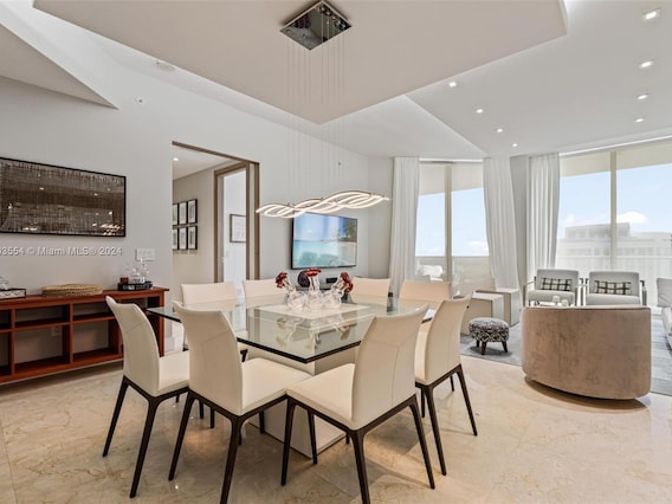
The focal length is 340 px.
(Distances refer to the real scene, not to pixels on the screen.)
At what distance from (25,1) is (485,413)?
4.23 m

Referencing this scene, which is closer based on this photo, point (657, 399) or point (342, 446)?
point (342, 446)

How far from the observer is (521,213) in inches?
247

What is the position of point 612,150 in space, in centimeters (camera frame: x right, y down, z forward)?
(479, -175, 572)

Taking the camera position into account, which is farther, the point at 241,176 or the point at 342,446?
the point at 241,176

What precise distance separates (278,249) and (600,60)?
423cm

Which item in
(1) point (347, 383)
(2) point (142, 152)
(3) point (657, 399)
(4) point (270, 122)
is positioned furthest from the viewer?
(4) point (270, 122)

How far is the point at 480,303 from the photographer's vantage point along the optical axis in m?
4.46

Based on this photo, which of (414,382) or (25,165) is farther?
(25,165)

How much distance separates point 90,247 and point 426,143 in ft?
16.2

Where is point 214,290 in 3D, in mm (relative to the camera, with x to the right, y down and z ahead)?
(-1094, 349, 3138)

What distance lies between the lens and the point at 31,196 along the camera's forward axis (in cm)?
309

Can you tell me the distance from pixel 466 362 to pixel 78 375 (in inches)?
149

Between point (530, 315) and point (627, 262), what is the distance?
4386 mm

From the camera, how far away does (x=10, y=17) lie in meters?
2.25

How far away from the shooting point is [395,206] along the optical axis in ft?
21.8

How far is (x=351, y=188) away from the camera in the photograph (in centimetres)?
646

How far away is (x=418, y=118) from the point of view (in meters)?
4.74

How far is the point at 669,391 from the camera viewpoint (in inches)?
107

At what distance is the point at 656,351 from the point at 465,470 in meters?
3.55

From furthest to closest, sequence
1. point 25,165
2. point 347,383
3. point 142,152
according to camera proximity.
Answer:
1. point 142,152
2. point 25,165
3. point 347,383

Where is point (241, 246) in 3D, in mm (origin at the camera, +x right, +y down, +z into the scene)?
(-1657, -94, 6114)

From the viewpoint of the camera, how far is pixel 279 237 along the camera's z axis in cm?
514
